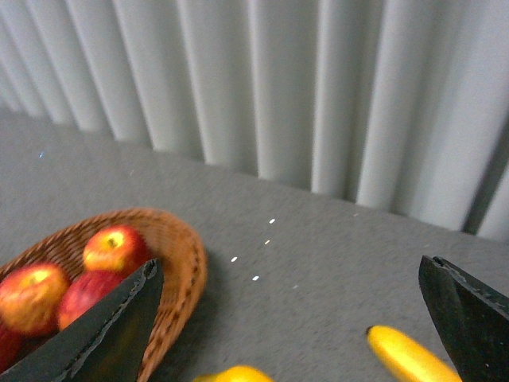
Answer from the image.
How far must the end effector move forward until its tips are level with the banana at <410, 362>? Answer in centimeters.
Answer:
8.8 cm
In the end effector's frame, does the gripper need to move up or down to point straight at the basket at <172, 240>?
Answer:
down
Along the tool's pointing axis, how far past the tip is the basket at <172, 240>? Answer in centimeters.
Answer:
23.9 cm
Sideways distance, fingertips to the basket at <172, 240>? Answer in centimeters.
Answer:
left 11.3 cm
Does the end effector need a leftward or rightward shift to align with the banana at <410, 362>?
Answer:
right
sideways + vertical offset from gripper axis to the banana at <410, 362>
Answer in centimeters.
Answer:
right 12.7 cm, then down 19.3 cm
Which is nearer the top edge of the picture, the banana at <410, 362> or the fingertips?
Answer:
the fingertips
